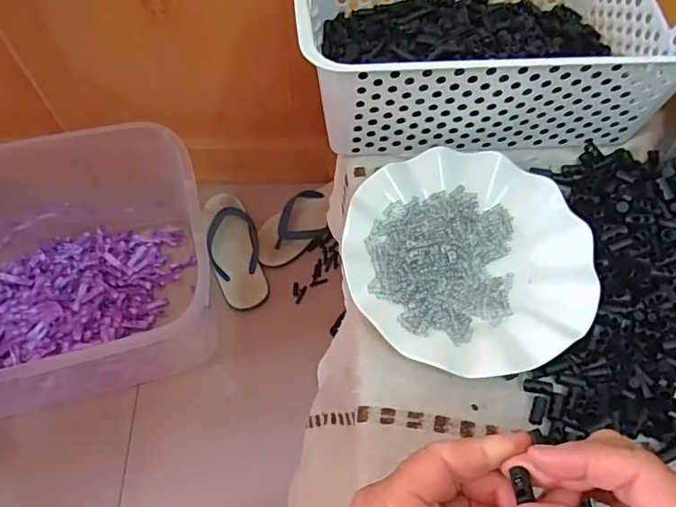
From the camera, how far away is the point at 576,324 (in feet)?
1.19

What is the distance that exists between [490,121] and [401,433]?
9.74 inches

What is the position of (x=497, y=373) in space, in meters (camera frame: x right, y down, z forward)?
(0.107, 0.081, 0.348)

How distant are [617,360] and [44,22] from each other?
2.484ft

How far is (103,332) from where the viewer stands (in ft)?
2.75

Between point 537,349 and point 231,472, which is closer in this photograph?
point 537,349

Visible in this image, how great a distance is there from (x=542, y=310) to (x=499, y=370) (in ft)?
0.20

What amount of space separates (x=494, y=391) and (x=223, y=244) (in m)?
0.66

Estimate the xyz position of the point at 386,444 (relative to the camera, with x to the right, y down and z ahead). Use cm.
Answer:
(3.3, 12.7, 34.4)

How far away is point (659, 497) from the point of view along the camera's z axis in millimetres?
218

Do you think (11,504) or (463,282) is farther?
(11,504)

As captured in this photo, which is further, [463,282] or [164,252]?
[164,252]

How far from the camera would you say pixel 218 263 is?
0.92 metres

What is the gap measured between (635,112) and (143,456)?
793mm

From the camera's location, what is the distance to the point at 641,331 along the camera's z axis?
0.36 m

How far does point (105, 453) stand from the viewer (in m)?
0.80

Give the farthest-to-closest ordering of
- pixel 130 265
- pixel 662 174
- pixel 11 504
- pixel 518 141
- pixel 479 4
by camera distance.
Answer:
pixel 130 265, pixel 11 504, pixel 479 4, pixel 518 141, pixel 662 174

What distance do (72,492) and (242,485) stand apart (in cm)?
25.0

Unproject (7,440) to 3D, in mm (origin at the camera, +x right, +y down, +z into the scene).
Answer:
(-500, 283, 786)

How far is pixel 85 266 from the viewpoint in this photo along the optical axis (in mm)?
886

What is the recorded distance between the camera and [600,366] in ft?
1.17

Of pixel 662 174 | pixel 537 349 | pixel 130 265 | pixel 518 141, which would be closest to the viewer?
pixel 537 349

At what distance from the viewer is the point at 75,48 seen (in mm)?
720
